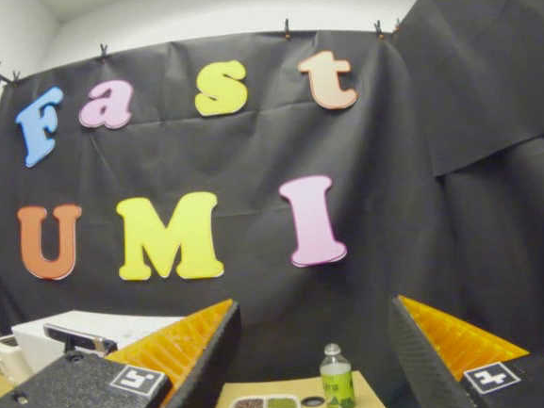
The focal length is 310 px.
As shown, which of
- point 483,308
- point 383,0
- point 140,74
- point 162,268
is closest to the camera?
point 483,308

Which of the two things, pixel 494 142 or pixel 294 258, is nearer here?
pixel 494 142

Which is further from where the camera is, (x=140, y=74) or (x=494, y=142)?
(x=140, y=74)

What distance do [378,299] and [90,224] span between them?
98.5 cm

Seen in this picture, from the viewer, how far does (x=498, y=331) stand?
569 mm

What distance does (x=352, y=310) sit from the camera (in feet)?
2.804

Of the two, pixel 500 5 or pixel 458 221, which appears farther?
pixel 458 221

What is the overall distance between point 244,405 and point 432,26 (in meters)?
1.401

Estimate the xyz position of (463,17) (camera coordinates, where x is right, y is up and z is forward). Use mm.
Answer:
(557, 630, 591)

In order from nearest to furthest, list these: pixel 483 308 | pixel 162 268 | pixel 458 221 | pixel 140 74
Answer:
pixel 483 308, pixel 458 221, pixel 162 268, pixel 140 74

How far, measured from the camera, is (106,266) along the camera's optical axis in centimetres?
87.9

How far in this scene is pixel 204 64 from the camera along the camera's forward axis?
3.386 feet

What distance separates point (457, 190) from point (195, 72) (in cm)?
104.0

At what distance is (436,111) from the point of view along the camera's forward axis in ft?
2.754

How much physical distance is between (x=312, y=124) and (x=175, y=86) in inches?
21.36

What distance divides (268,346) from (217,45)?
1.251 metres

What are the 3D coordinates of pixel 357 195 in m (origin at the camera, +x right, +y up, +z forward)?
(0.268, 0.028, 0.916)

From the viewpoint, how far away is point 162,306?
868 mm

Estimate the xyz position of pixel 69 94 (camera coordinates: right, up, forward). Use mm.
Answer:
(-871, 489, 969)

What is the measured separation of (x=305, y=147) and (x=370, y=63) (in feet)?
1.588

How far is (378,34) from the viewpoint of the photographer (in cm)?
104.9

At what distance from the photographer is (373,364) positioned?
0.779m

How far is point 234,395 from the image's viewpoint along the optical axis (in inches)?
25.28
